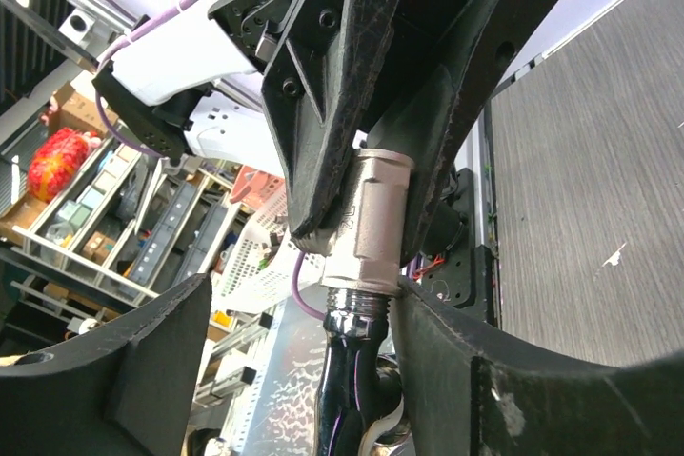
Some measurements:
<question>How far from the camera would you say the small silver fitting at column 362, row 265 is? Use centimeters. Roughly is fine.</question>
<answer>It's 11 cm away.</answer>
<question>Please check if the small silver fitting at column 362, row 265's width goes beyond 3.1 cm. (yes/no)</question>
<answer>no</answer>
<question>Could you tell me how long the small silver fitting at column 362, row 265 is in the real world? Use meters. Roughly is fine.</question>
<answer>0.04 m.</answer>
